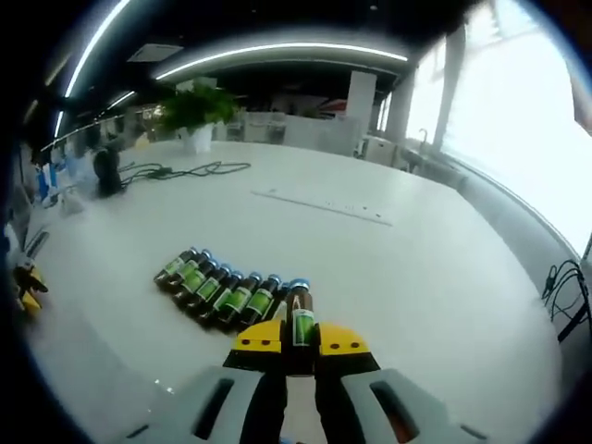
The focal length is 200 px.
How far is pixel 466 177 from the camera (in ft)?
3.651

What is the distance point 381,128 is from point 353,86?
1304 mm

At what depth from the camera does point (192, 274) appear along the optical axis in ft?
0.585

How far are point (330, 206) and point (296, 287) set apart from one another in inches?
10.85

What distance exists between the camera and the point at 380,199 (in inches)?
18.11

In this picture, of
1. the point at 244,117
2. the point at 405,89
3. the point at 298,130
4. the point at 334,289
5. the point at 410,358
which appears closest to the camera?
the point at 410,358

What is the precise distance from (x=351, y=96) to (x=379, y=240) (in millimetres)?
5073

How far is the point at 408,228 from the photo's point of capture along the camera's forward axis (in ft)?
1.159

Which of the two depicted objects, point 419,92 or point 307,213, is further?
point 419,92

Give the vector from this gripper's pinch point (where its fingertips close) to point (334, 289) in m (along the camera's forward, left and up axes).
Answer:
(0.081, -0.021, -0.016)

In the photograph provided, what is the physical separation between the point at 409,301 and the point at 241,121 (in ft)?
15.546

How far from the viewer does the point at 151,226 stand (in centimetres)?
26.2

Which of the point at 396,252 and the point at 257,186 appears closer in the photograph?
the point at 396,252

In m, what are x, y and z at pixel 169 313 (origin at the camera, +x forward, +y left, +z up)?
(0.148, 0.137, -0.087)

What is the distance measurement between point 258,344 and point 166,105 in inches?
33.56

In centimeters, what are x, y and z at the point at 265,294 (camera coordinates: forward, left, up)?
(17.4, 3.8, -6.4)

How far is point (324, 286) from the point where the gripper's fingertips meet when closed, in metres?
0.086

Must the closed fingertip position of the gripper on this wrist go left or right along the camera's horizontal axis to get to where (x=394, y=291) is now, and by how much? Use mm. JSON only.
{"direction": "right", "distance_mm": 97}

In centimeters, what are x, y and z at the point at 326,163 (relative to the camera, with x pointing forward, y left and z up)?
(71.5, -7.9, 24.2)

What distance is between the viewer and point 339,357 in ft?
0.222

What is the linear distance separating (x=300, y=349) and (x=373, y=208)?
0.369m

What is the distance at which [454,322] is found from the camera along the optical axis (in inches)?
6.45

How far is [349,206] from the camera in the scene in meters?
0.397

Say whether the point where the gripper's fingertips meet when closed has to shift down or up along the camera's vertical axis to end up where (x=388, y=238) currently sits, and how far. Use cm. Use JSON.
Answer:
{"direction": "up", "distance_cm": 3.5}

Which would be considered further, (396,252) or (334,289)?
(396,252)

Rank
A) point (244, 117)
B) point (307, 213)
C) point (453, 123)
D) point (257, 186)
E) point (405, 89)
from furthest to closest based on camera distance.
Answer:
point (244, 117), point (405, 89), point (453, 123), point (257, 186), point (307, 213)

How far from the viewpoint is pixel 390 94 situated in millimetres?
3888
